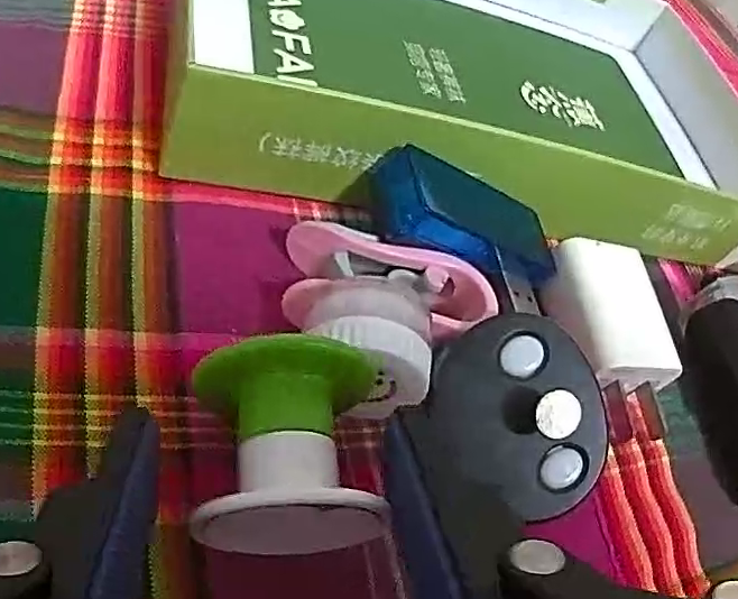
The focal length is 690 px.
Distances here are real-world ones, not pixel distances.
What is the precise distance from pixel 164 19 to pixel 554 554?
7.56 inches

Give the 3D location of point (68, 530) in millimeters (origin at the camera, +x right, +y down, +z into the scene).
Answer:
(-37, 30, 78)

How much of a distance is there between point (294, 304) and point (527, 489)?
6.4 cm

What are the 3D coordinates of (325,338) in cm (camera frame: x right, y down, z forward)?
(-0.7, 0.7, 11.7)

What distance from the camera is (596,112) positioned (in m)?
0.27

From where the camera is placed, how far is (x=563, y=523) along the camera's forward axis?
15.2 cm

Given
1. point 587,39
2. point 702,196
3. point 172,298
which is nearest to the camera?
point 172,298

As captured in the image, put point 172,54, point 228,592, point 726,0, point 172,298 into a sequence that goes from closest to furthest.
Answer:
point 228,592 → point 172,298 → point 172,54 → point 726,0

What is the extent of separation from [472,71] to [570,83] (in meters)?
0.06

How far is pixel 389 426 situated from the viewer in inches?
4.31

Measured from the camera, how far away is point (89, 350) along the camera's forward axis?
0.428ft

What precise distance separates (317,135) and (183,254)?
41mm

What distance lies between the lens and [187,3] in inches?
6.31

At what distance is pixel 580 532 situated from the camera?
15.3 centimetres

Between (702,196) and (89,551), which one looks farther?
(702,196)

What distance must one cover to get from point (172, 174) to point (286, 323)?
0.05m

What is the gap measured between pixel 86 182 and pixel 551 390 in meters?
0.12

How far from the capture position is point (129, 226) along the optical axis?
0.15m

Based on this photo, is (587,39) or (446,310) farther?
(587,39)

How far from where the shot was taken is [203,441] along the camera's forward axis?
0.427ft

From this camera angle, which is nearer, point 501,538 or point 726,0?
point 501,538

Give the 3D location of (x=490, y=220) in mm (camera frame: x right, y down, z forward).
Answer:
(30, -19, 168)

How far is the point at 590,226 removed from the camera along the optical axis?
8.07 inches
